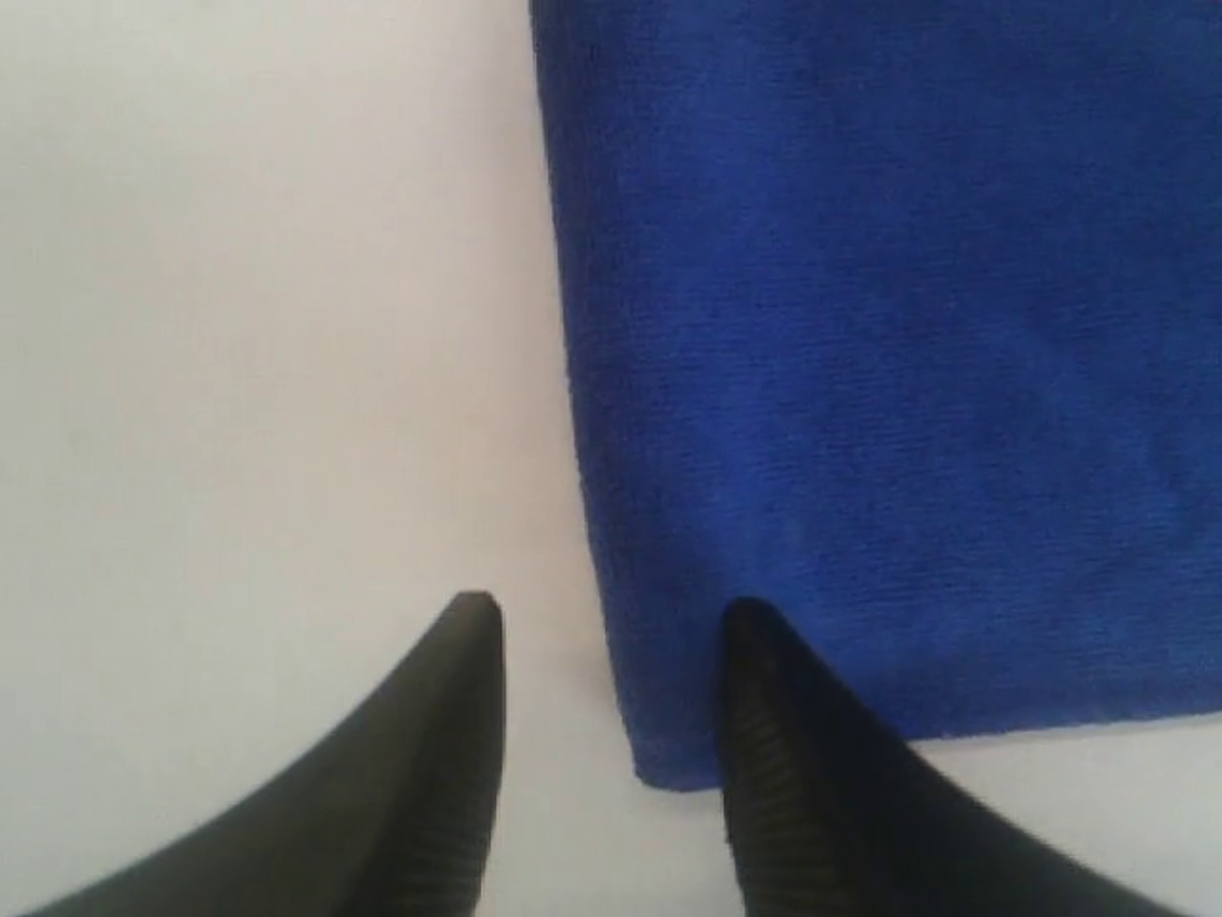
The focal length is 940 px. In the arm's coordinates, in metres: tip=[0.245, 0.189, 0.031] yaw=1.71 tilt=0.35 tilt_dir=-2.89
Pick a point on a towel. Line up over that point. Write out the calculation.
Towel: at (896, 346)
Where the gripper would land: (606, 642)
Offset right in the image: about 0.042 m
Offset up in the image: about 0.043 m
Image right, in the arm's axes = (cos(yaw), sin(yaw)) = (cos(1.71), sin(1.71)) = (-0.139, 0.990)
Image up, in the arm's axes = (-sin(yaw), cos(yaw)) = (-0.990, -0.139)
Move = offset right * image right + offset up * image up = 0.042 * (-0.139, 0.990) + 0.043 * (-0.990, -0.139) = (-0.048, 0.036) m
Goal = tip + move = (0.245, 0.189) + (-0.048, 0.036) = (0.197, 0.225) m
Length of the move = sqrt((-0.048)^2 + 0.036^2) = 0.060 m
Lined up to begin with (within 0.02 m)? 0.060 >= 0.02, so no
